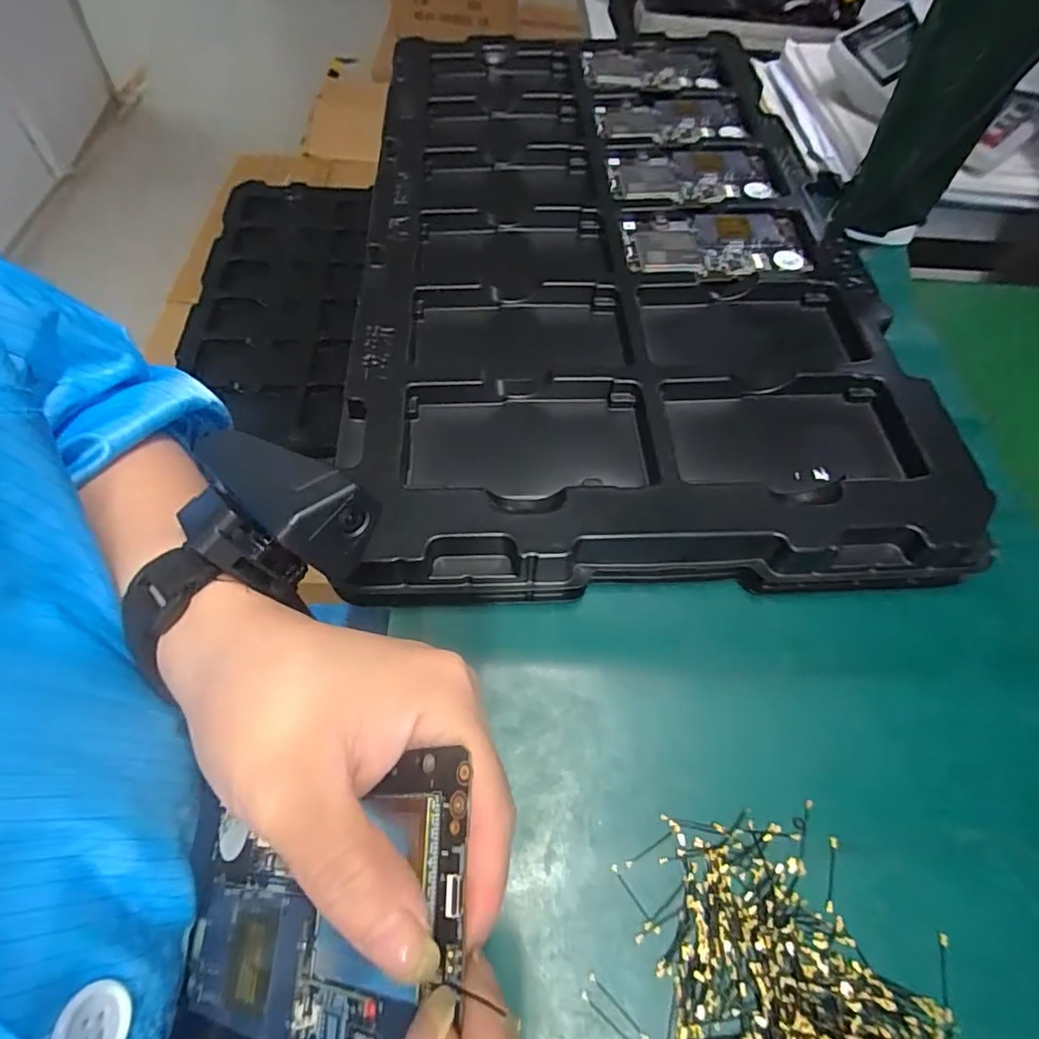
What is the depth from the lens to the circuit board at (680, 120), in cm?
48.4
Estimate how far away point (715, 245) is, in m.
0.393
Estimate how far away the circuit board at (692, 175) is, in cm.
43.8
